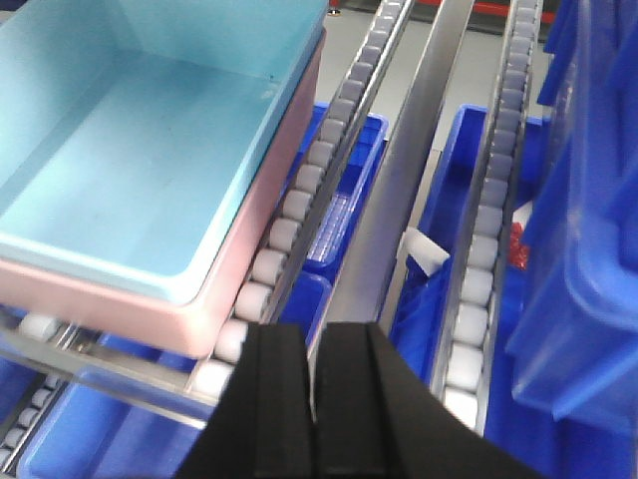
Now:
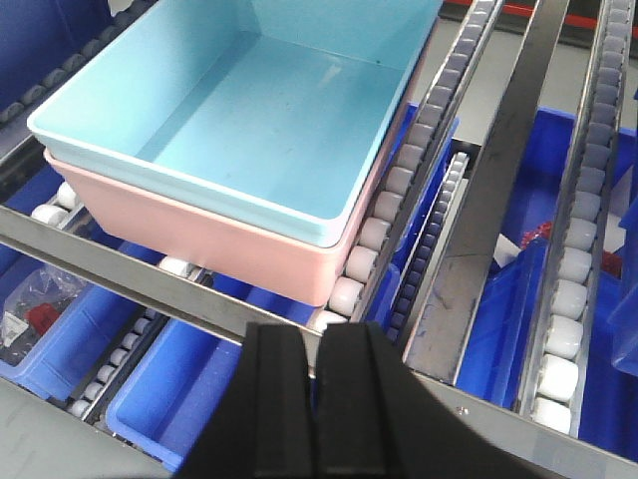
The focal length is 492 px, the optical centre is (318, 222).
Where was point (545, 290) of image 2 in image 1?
[447, 316]
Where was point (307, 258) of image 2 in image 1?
[167, 316]
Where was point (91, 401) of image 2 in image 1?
[12, 449]
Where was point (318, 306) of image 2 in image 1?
[202, 357]
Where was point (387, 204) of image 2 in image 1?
[280, 233]
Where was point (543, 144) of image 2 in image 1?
[471, 141]
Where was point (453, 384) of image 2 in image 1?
hidden
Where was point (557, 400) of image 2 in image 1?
hidden
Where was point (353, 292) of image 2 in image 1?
[241, 337]
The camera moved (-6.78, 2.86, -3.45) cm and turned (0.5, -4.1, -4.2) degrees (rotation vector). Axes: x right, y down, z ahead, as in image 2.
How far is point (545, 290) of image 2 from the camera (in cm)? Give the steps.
Match in image 1: (447, 316)
Lens distortion: small
Corrected for the turn = (447, 316) rotated by (-0.5, 4.1, 4.2) degrees = (478, 333)
Disparity in x = 478 - 545 = -67 px
Pixels from centre = 478 - 318 = 160 px
Depth = (focal length * move right - pixels from centre * move ahead) / disparity = (492 * (-6.78) - 160 * (-3.45)) / (-67) = (-3335.76 - (-552)) / (-67) = -2783.76 / (-67) = 41.5 cm
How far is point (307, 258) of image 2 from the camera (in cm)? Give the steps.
Match in image 1: (167, 316)
Lens distortion: small
Corrected for the turn = (167, 316) rotated by (-0.5, 4.1, 4.2) degrees = (198, 309)
Disparity in x = 198 - 307 = -109 px
Pixels from centre = 198 - 318 = -120 px
Depth = (focal length * move right - pixels from centre * move ahead) / disparity = (492 * (-6.78) - (-120) * (-3.45)) / (-109) = (-3335.76 - 414) / (-109) = -3749.76 / (-109) = 34.4 cm
